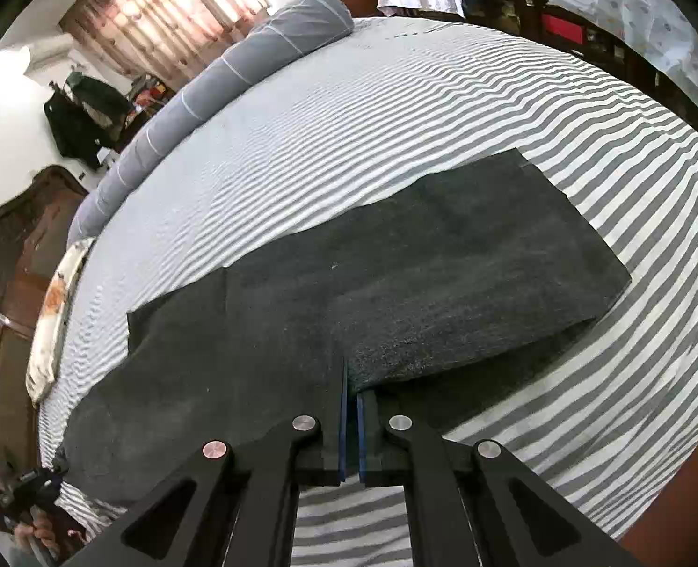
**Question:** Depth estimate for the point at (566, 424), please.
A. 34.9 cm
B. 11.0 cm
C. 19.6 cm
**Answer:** B

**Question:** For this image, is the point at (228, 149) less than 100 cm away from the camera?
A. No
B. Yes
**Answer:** B

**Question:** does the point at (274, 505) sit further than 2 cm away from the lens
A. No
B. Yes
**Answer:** B

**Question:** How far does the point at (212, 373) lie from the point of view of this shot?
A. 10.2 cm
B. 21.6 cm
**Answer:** B

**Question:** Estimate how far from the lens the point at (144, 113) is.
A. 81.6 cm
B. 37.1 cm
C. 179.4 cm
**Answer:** C

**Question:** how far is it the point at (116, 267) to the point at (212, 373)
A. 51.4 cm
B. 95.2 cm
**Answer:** A

